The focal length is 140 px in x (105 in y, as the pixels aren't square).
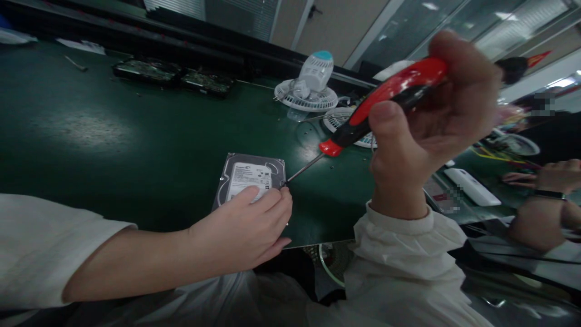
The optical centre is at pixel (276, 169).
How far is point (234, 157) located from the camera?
234mm

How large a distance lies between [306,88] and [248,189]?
413 mm

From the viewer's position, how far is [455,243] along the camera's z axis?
0.154 meters

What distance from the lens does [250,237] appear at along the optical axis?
133 millimetres

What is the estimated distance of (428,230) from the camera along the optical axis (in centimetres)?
17.0

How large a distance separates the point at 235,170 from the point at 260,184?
0.049 m

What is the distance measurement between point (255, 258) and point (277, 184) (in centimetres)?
12.2

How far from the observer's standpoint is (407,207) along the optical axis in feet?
0.498

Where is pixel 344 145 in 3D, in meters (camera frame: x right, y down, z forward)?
(0.068, -0.032, 0.143)

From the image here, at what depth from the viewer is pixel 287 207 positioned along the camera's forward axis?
0.567ft

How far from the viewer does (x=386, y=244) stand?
181 millimetres

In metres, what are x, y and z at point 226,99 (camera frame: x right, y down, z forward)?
(-0.131, -0.240, 0.371)

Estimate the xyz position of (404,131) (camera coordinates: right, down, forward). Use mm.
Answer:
(88, -34, 98)

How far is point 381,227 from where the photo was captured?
0.187m

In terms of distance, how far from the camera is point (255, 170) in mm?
232
